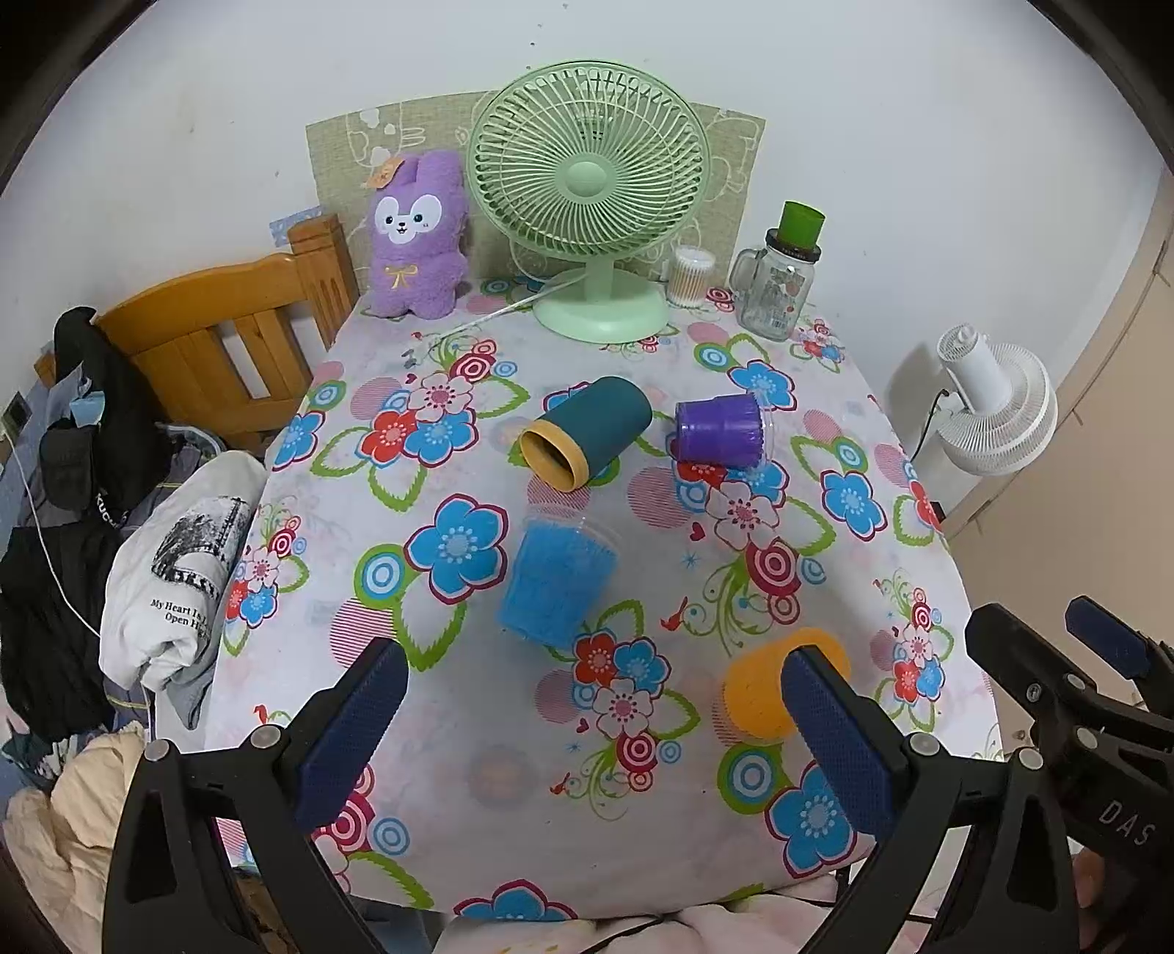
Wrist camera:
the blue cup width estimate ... 6.1 centimetres.
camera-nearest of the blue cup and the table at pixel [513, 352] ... The blue cup.
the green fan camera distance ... 32.1 centimetres.
